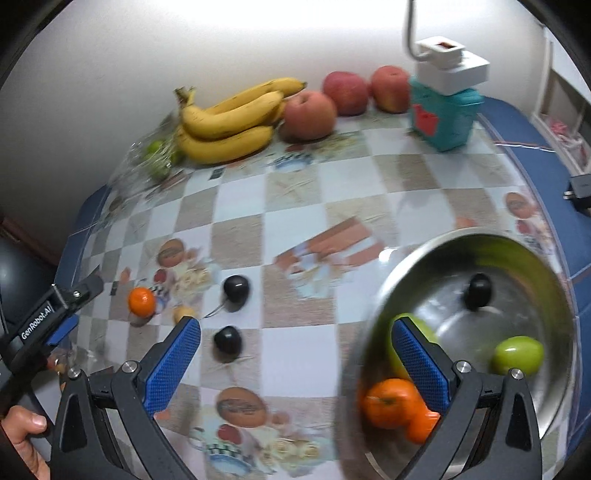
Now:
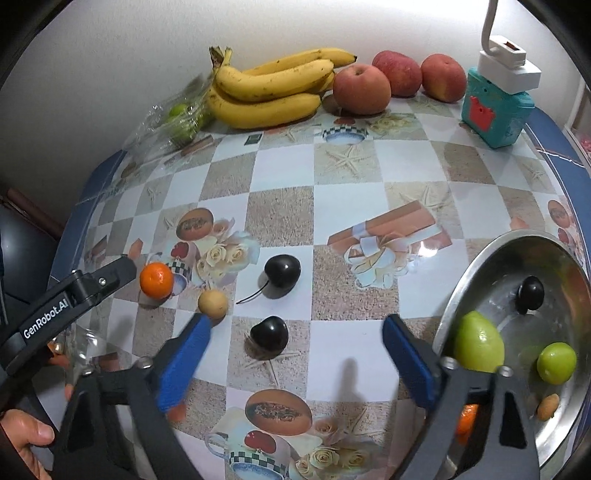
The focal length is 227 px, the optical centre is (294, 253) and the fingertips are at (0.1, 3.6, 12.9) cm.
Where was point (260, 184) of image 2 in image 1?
[221, 215]
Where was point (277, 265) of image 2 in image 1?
[231, 284]
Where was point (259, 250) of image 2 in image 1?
[220, 272]
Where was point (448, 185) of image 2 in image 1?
[387, 197]
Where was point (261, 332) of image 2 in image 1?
[221, 339]
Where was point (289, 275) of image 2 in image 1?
[241, 292]
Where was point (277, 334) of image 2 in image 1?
[233, 341]
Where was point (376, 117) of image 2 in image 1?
[323, 140]
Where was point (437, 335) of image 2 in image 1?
[360, 336]
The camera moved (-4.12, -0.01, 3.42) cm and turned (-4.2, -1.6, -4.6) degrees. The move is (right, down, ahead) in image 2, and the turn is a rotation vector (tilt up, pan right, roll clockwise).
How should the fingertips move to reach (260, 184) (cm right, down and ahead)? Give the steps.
Match in image 1: (221, 215)
Lens distortion: too large to triangulate
Estimated depth: about 22.7 cm
Right of the camera: about -3.5 cm
Down from the camera: about -7.3 cm
Offset = (right, down, depth) - fingertips = (-3.5, -7.3, 22.7) - (0.1, 3.6, 12.9) = (-3.6, -10.9, 9.8) cm
Between the fingers? no
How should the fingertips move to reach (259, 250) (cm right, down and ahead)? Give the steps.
Match in image 1: (220, 272)
Lens distortion: too large to triangulate
Estimated depth: about 19.9 cm
Right of the camera = (x - centre x) * depth / focal length = (259 - 294) * 19.9 / 227 = -3.1 cm
Down from the camera = (y - centre y) * depth / focal length = (250 - 253) * 19.9 / 227 = -0.3 cm
Offset = (right, down, depth) - fingertips = (-3.1, -0.3, 19.9) - (0.1, 3.6, 12.9) = (-3.2, -3.9, 7.0) cm
Between the fingers? no
